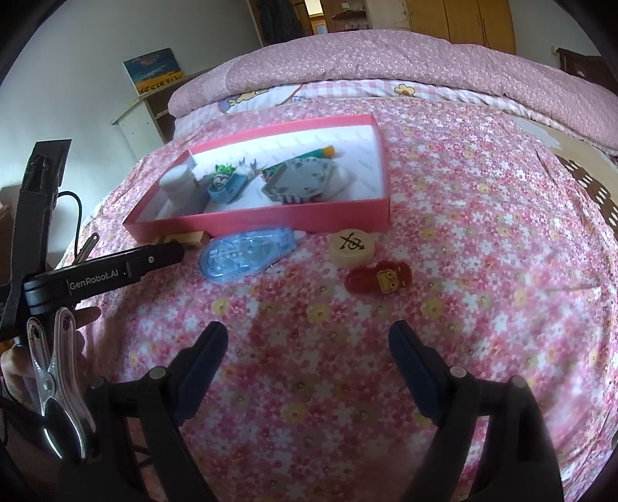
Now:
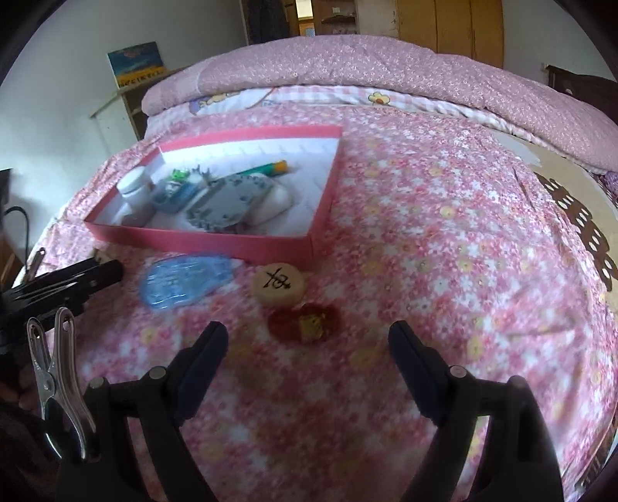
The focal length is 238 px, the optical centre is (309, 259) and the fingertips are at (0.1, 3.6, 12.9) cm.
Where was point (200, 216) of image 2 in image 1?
[279, 191]
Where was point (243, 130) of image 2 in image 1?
[280, 124]
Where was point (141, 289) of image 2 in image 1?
[202, 264]
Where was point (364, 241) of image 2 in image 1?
[418, 212]
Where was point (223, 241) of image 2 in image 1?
[298, 211]
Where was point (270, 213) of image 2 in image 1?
[339, 186]
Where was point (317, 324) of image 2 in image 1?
[393, 277]
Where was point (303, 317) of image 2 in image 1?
[381, 272]
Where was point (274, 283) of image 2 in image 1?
[349, 245]
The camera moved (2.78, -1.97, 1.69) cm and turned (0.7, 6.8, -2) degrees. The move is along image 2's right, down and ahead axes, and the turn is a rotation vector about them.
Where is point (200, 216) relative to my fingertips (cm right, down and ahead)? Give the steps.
In image 1: (279, 191)
Lens distortion: too large to triangulate
Depth: about 14.8 cm
Right of the camera: about -7.4 cm
Down from the camera: about -2.9 cm
Offset = (right, down, depth) - fingertips = (-7.4, -2.9, 14.8) - (0.1, 3.6, 12.9) = (-7.5, -6.5, 1.9) cm
If I closed now, would that point be between the fingertips? no
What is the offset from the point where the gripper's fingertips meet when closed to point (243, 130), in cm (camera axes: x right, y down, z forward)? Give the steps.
In image 1: (280, 124)
Lens distortion: too large to triangulate
Depth: about 25.3 cm
Right of the camera: about -8.1 cm
Down from the camera: about -15.8 cm
Offset = (right, down, depth) - fingertips = (-8.1, -15.8, 25.3) - (0.1, 3.6, 12.9) = (-8.2, -19.4, 12.4) cm
If I closed now, would that point be between the fingertips? no
